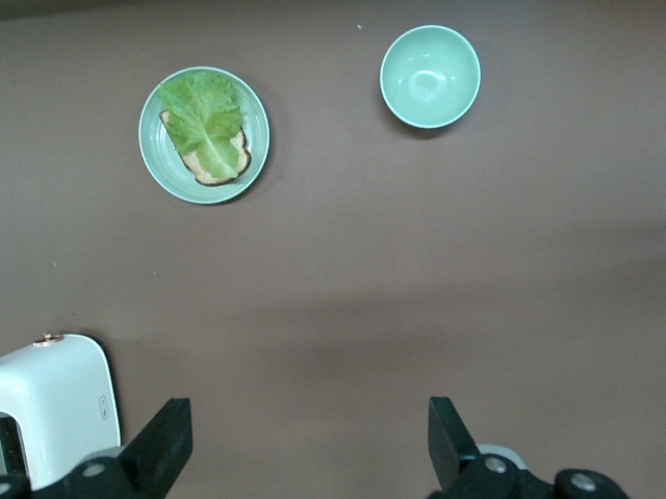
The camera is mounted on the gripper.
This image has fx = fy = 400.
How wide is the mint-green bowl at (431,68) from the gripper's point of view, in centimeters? 13.5 centimeters.
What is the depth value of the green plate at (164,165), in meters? 0.618 meters.
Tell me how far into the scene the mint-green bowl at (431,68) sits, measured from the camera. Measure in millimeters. 575 millimeters.
